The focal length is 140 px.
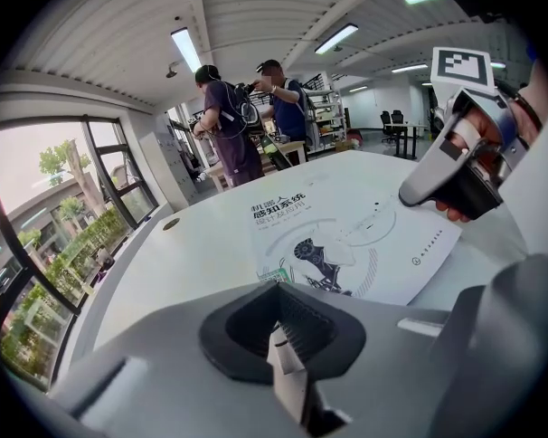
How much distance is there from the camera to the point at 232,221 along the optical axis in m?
0.25

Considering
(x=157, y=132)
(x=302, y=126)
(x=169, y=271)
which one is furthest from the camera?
(x=157, y=132)

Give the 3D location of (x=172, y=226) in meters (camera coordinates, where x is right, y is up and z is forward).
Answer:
(-0.277, -0.023, 0.320)

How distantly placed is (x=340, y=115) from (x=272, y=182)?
4.47m

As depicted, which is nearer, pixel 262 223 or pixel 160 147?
pixel 262 223

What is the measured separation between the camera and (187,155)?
3.58 metres

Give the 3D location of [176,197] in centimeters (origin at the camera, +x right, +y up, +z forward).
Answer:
(-215.3, 45.9, 261.7)

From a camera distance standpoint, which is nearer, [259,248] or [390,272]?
[390,272]

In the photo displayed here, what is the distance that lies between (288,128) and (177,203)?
2771mm

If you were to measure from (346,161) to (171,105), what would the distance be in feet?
15.32

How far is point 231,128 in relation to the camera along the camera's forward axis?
0.77 m

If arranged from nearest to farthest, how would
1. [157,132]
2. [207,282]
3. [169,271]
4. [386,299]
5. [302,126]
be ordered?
[386,299]
[207,282]
[169,271]
[302,126]
[157,132]

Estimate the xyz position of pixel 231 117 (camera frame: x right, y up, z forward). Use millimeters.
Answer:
(-276, 650, 721)

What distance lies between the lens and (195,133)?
0.77 m

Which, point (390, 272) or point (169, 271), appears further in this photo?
point (169, 271)

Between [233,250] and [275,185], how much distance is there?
223mm

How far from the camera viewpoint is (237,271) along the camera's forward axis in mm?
149

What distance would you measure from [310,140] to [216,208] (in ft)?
5.51

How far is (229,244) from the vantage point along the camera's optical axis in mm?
193

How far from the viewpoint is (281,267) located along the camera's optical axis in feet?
0.46

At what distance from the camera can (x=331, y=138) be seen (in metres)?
3.61

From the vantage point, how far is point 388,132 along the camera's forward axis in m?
3.12

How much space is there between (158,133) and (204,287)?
3.52m
